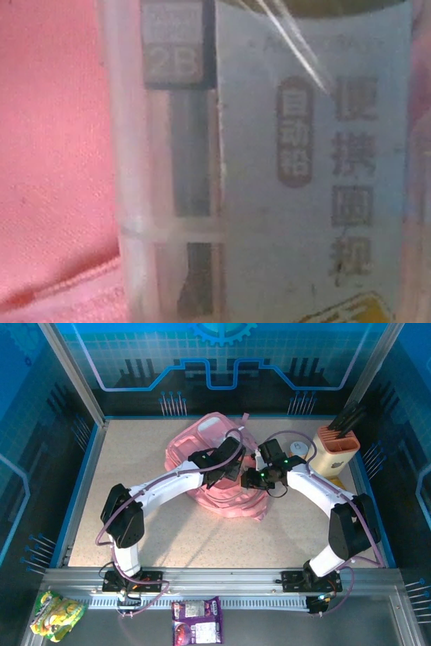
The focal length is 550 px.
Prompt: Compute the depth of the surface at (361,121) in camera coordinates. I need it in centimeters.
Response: 6.4

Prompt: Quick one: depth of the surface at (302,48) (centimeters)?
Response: 6.4

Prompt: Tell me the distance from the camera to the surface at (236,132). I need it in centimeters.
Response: 6.8

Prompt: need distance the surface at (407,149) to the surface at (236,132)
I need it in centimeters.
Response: 2.1

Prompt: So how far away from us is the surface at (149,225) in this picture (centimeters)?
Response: 7.3

